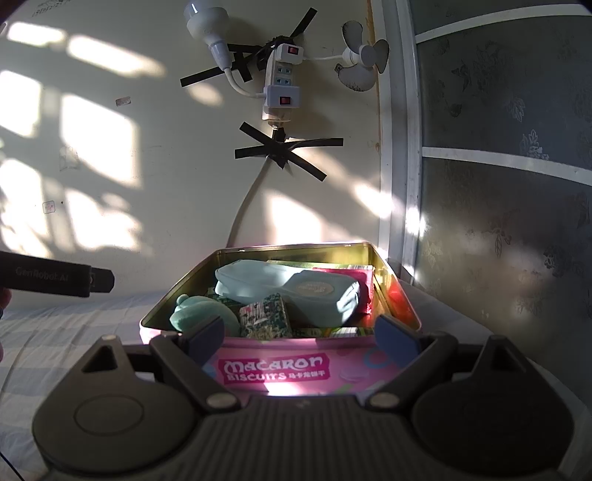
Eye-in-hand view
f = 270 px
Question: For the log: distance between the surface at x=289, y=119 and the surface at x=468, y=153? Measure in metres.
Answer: 0.350 m.

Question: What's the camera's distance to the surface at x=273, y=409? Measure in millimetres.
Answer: 52 mm.

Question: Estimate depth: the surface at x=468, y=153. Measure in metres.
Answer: 0.427 m.

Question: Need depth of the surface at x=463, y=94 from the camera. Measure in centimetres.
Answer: 39.4 cm.

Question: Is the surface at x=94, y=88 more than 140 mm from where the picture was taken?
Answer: Yes.

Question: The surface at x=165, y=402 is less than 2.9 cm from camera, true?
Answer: No.

